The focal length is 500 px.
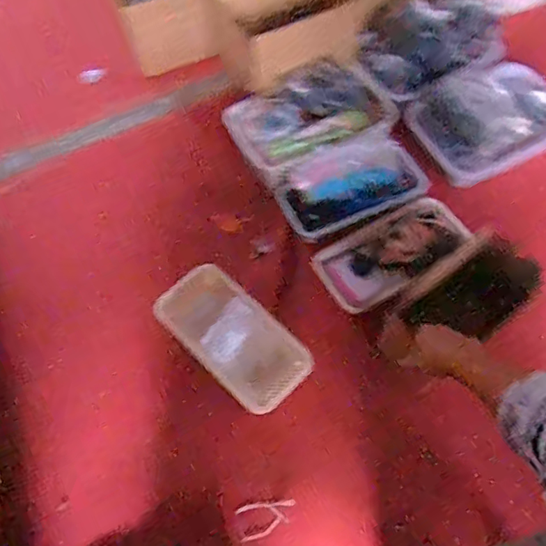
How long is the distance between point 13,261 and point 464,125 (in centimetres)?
85.3

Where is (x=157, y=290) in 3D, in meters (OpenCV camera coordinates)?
(-0.202, 0.031, 0.873)

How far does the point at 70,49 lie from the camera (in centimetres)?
128.7

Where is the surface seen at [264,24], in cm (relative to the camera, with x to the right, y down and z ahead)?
(-1.9, -52.9, 106.6)

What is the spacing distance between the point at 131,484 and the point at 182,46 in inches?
36.19

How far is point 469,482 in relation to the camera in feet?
2.155

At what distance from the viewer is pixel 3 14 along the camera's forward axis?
121.8 cm

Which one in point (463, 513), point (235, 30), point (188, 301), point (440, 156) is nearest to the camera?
point (463, 513)

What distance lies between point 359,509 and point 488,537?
0.169m

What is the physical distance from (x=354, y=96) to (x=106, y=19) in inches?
27.33

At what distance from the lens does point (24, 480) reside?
2.351 feet

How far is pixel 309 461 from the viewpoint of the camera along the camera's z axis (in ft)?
2.449

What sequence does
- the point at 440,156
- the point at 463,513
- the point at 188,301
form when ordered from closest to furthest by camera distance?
the point at 463,513, the point at 188,301, the point at 440,156

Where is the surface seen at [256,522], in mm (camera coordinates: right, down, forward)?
(-23, 357, 715)

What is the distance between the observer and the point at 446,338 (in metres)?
0.675

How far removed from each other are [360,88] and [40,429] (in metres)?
0.867

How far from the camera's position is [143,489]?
0.736 meters

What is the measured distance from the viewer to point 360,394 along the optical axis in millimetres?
756

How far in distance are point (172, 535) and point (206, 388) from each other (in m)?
0.213

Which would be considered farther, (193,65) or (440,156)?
(193,65)

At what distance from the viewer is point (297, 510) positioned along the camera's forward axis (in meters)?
0.720

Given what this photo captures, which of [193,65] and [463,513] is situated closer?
[463,513]
